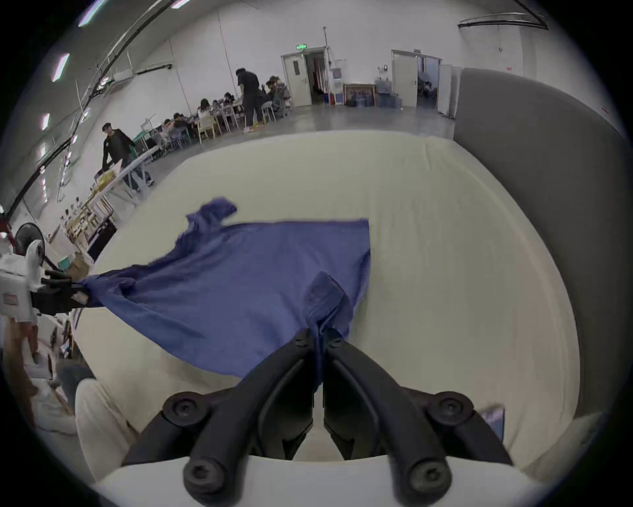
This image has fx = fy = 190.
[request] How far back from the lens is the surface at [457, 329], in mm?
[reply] roughly 242 mm
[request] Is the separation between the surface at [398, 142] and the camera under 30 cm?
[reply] no
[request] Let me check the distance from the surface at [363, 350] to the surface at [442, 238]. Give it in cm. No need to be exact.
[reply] roughly 31 cm
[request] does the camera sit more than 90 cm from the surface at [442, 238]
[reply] no
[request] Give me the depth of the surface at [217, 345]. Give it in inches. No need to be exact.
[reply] roughly 8 in
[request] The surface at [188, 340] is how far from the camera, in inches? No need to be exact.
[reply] roughly 8 in
